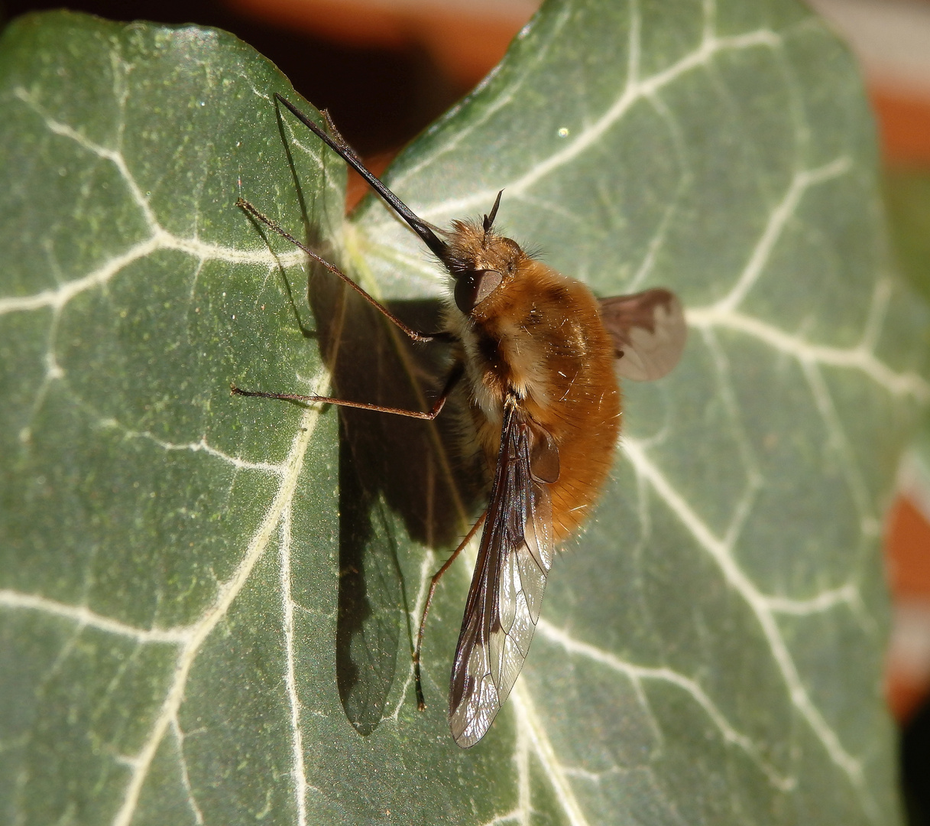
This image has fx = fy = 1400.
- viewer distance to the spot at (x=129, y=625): 3.6 cm.
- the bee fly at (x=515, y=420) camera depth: 4.5 cm.
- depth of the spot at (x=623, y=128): 5.0 cm.
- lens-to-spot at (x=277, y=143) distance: 4.0 cm.
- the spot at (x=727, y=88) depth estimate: 5.3 cm.
